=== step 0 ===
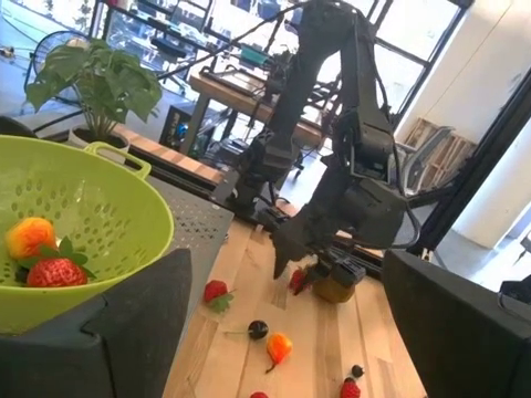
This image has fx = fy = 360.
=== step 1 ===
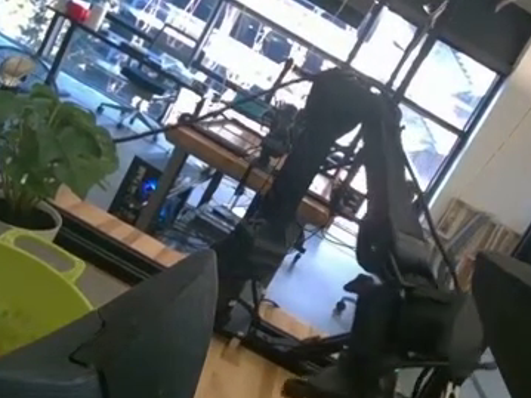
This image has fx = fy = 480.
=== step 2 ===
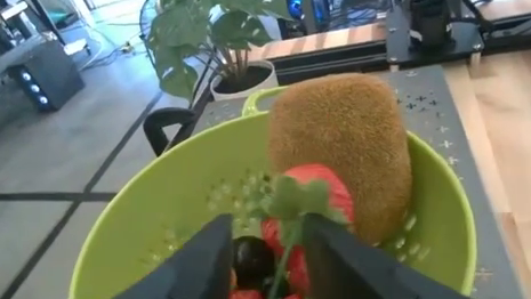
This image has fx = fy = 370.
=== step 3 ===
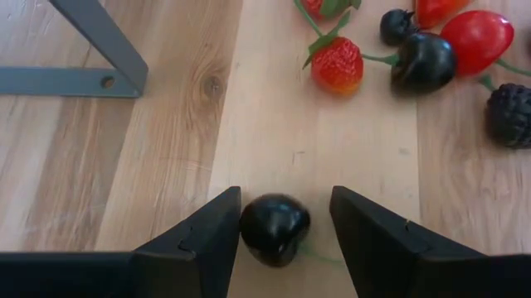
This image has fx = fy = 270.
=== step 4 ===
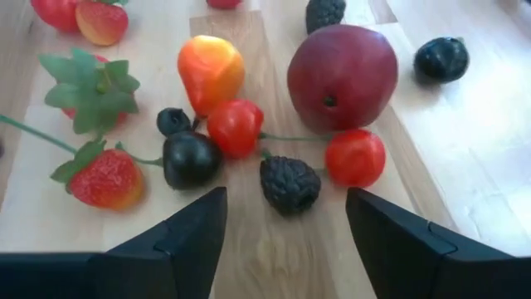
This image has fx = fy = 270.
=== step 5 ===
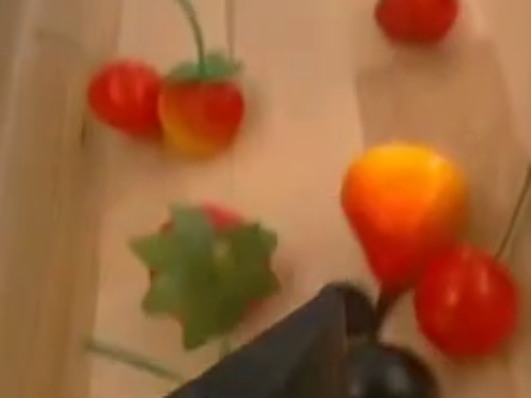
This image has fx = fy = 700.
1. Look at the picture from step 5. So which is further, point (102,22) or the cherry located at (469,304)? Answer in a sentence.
When point (102,22) and the cherry located at (469,304) are compared by camera distance, the farther is point (102,22).
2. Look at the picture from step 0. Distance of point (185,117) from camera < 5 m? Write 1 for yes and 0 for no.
1
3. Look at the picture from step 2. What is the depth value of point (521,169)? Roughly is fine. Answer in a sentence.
From the lens, point (521,169) is about 0.4 m away.
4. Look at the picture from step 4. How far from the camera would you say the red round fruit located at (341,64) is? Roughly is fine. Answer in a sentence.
Measured from the camera, the red round fruit located at (341,64) is 0.1 m away.
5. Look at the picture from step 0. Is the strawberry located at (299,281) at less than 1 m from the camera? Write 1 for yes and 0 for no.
1
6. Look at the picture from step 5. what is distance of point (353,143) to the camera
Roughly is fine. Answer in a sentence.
The camera's distance to point (353,143) comes out to 0.2 m.
